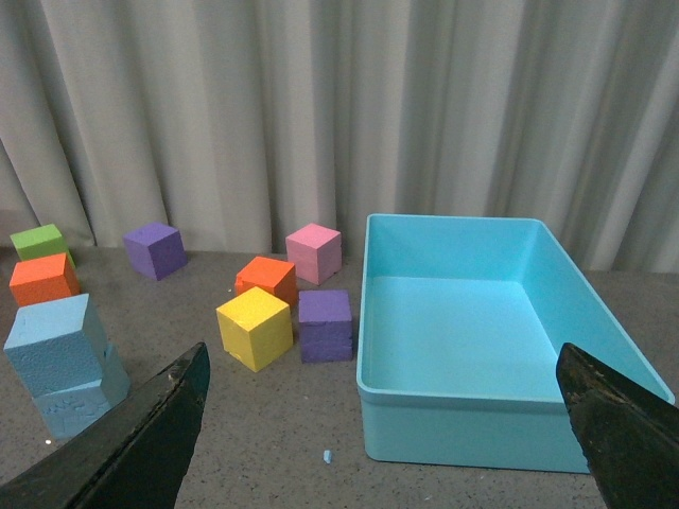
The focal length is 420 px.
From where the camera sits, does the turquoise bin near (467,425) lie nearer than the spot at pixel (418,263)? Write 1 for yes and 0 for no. 1
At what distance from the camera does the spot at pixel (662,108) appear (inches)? 22.1
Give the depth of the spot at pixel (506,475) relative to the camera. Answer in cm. 36.4
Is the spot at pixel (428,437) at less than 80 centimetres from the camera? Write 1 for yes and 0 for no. 1
